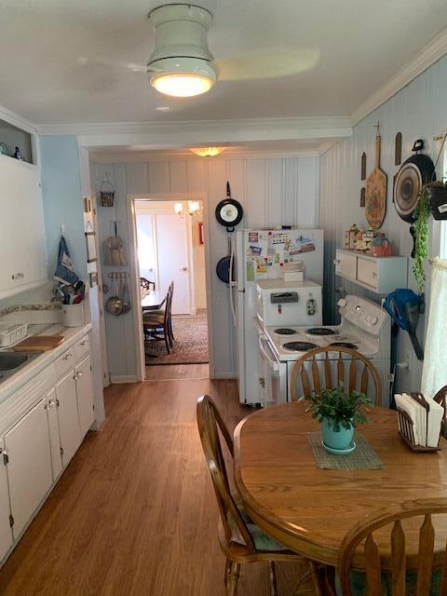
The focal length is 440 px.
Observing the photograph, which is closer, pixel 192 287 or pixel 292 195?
pixel 292 195

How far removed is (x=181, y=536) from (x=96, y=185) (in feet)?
11.3

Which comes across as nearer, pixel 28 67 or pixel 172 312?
pixel 28 67

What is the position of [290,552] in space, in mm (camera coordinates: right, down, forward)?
(236, 905, 1580)

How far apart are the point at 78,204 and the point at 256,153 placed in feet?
6.43

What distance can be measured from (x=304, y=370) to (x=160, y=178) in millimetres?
2896

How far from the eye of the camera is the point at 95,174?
456 cm

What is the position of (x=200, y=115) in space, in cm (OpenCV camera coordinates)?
(-15, -124, 301)

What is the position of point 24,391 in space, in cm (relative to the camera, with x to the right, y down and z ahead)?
(-106, 50, 237)

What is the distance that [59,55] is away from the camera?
6.46 feet

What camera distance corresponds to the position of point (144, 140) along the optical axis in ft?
10.8

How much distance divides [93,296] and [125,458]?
1.29m

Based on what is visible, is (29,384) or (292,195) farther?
(292,195)

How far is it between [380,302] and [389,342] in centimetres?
32

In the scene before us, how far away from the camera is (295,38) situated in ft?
6.09

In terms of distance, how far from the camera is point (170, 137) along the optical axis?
328 centimetres

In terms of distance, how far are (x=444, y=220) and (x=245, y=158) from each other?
117 inches

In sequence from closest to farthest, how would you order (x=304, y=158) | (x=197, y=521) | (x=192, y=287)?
1. (x=197, y=521)
2. (x=304, y=158)
3. (x=192, y=287)

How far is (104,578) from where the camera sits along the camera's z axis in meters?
2.10

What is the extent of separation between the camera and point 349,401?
5.33ft

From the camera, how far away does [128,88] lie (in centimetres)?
244

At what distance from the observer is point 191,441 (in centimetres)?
345

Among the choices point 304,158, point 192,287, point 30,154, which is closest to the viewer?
point 30,154
